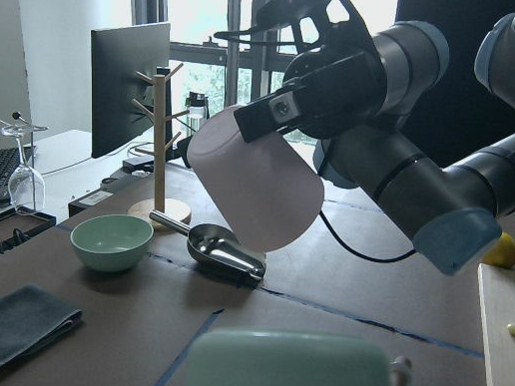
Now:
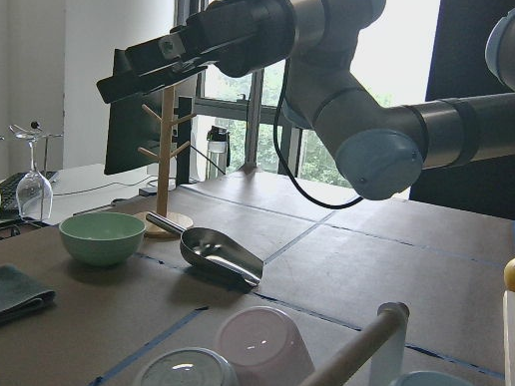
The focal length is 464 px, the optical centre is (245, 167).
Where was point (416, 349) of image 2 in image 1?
[409, 335]
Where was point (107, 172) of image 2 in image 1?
[94, 155]
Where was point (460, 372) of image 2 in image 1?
[448, 355]
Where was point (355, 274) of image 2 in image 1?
[347, 256]
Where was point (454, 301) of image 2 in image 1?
[436, 278]
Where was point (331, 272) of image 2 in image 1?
[326, 256]
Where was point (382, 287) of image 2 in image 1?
[373, 269]
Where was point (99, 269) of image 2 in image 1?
[113, 276]
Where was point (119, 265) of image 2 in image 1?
[132, 270]
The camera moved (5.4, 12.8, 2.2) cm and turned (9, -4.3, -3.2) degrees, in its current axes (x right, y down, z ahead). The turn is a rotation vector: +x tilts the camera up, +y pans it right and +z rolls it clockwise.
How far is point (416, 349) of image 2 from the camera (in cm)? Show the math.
Same point in image 1: (409, 335)
Lens distortion: small
With the camera's turn undone = (409, 335) rotated by (-9, 4.3, 3.2) degrees = (451, 441)
Disparity in y = 441 − 349 = 92 px
Pixels from centre = 441 − 167 = 274 px
Depth = (focal length × move down − pixels from centre × move ahead) ÷ disparity = (464 × 12.8 − 274 × 2.2) ÷ 92 = (5939.2 − 602.8) ÷ 92 = 5336.4 ÷ 92 = 58.0 cm
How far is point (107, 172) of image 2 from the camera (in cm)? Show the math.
Same point in image 1: (94, 155)
Lens distortion: small
With the camera's turn undone = (94, 155) rotated by (-9, 4.3, 3.2) degrees = (130, 220)
Disparity in y = 220 − 172 = 48 px
Pixels from centre = 220 − 167 = 53 px
Depth = (focal length × move down − pixels from centre × move ahead) ÷ disparity = (464 × 12.8 − 53 × 2.2) ÷ 48 = (5939.2 − 116.6) ÷ 48 = 5822.6 ÷ 48 = 121.3 cm
